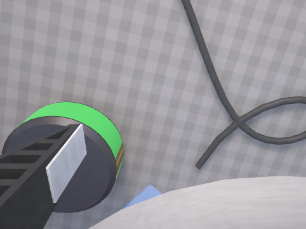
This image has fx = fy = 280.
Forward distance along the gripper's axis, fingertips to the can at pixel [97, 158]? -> Looks like 8 centimeters.
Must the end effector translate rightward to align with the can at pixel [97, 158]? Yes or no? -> no
